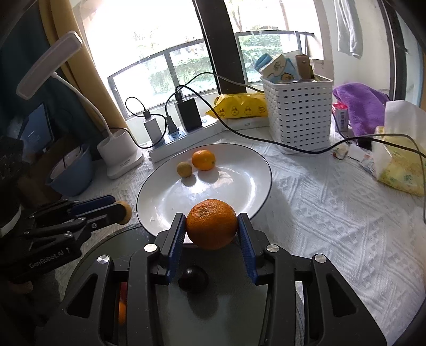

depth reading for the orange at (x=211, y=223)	4 in
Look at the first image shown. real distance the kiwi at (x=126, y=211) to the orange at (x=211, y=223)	4 in
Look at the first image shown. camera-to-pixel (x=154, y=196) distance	9 in
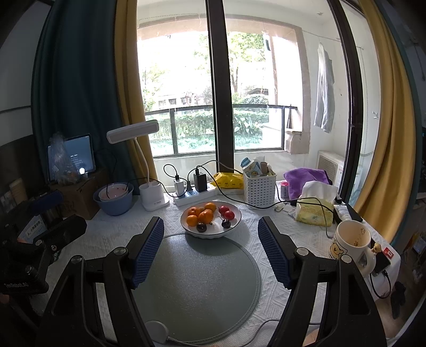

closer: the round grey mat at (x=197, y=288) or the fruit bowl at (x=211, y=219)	the round grey mat
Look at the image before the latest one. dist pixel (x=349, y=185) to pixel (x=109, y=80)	85 in
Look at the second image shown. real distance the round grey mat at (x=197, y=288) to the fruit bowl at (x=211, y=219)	8 in
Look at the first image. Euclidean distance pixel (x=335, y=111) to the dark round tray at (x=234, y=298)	13 in
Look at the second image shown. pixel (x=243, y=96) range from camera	80 in
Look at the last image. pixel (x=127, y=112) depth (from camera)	19 in
